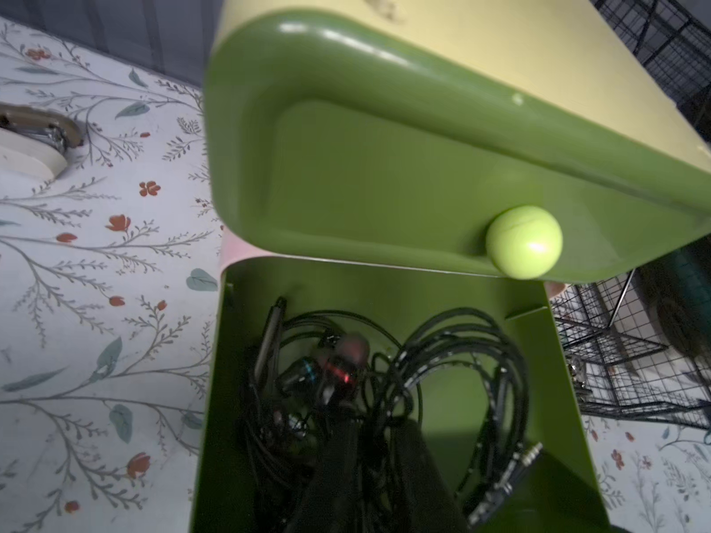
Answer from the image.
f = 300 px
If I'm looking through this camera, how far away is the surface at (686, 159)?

3.5 inches

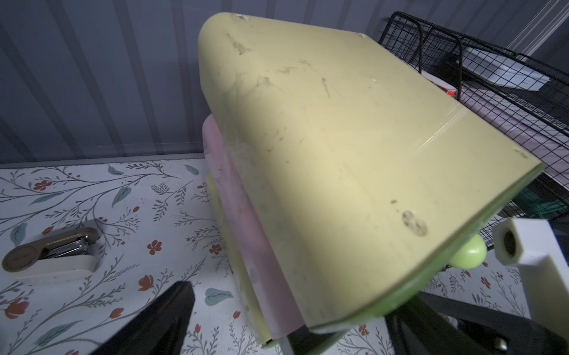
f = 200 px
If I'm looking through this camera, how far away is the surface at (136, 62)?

10.2 inches

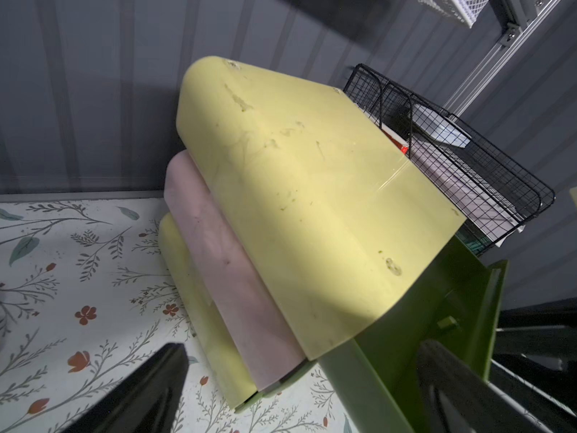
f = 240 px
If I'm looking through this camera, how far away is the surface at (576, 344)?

4.5 inches

